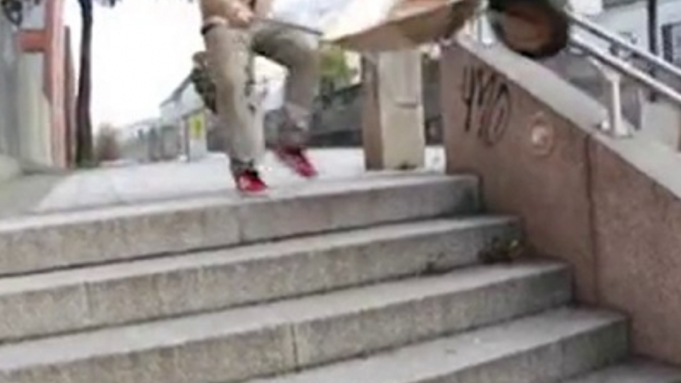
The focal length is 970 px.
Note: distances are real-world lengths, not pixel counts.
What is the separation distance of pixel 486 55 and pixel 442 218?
89cm

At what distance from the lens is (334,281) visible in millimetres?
3982

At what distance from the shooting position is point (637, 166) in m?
4.01

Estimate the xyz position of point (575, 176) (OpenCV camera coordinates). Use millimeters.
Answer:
(1063, -66, 4310)

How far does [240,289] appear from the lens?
3.78 metres

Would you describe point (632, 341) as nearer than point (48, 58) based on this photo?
Yes

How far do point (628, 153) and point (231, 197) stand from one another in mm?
1815

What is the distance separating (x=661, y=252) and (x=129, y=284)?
2131mm

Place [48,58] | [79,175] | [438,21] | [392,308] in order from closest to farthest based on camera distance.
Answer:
[392,308] → [438,21] → [79,175] → [48,58]

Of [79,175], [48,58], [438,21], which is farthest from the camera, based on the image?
[48,58]

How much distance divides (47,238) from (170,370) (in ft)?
2.79

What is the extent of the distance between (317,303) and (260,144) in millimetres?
1451

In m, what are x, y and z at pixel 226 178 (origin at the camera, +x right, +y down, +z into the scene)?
(-0.77, -0.09, 6.72)

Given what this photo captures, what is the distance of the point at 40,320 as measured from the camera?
3.47 meters

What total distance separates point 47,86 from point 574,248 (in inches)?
880

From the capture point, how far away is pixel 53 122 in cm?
2646

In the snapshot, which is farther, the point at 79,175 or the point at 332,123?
the point at 332,123

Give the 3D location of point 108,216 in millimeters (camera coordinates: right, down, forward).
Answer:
(-921, 99, 3979)

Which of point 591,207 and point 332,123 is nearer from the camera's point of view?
point 591,207

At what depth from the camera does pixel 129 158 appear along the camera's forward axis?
943 inches

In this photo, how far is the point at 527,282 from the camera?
13.6ft

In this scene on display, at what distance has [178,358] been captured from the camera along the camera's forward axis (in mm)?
3299

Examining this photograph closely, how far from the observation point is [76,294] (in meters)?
3.51
